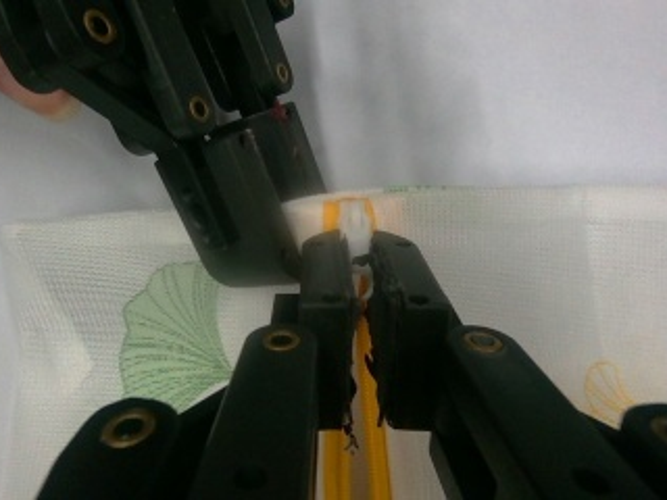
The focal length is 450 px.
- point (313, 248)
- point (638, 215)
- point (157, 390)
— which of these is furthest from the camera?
point (638, 215)

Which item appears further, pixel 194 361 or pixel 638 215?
pixel 638 215

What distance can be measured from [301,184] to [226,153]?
24 millimetres

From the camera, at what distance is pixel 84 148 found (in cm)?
14.6

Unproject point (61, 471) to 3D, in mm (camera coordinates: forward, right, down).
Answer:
(47, -29, 24)

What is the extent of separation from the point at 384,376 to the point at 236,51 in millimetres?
90

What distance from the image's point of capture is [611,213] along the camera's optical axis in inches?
6.17

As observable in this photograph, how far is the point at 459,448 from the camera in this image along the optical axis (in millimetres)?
68

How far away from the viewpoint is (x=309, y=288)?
78 mm

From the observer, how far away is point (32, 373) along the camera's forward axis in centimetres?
12.6

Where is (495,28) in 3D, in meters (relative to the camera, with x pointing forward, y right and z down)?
(0.184, 0.064, -0.089)

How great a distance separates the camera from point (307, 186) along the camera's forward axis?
11.6cm

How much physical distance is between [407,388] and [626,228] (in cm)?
12.2

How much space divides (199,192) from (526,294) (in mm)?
99

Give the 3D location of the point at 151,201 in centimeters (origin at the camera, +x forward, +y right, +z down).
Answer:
(14.4, -5.9, -1.6)

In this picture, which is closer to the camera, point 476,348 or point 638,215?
point 476,348

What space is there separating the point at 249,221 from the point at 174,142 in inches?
0.92

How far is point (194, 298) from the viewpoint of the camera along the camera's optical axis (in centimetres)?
13.3

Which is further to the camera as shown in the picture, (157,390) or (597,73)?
(597,73)

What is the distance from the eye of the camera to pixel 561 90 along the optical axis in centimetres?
18.0

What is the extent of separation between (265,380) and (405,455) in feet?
0.215

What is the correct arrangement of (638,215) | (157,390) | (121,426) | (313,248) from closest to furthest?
1. (121,426)
2. (313,248)
3. (157,390)
4. (638,215)

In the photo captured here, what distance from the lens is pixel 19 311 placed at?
0.425ft
